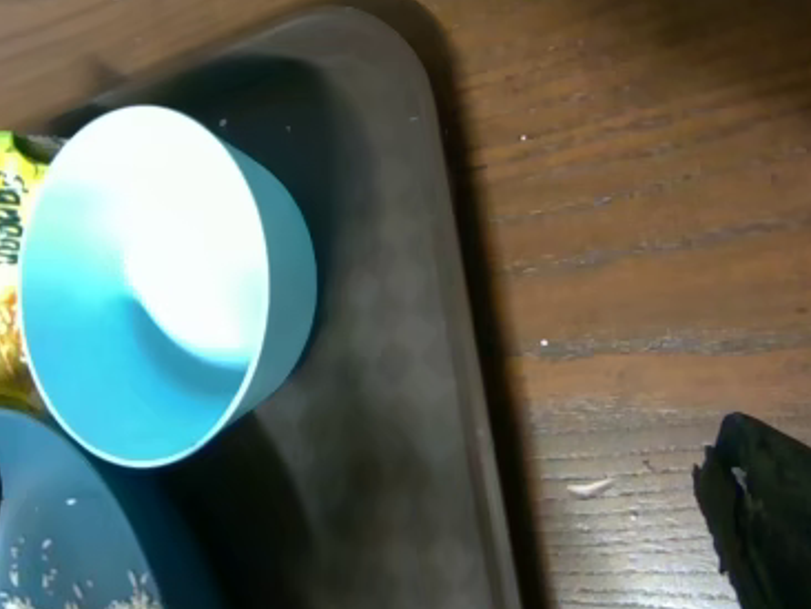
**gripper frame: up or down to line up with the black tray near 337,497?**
down

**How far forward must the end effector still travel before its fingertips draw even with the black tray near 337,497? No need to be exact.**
0.11 m

